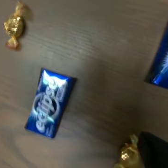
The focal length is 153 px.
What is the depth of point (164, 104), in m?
0.180
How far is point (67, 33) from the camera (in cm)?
18.4
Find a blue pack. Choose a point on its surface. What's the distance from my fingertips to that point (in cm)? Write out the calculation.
Where the fingertips would meet: pixel (69, 132), depth: about 9.9 cm
Blue pack: pixel (50, 103), depth: about 17.9 cm
Forward = object depth - fingertip depth = 17.9 - 9.9 = 8.0 cm
Right of the fingertips: about -2.2 cm
Down from the fingertips: about -0.9 cm
Total distance = sqrt(forward^2 + right^2 + down^2) = sqrt(8.0^2 + (-2.2)^2 + (-0.9)^2) = 8.3 cm
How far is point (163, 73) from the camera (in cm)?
15.7
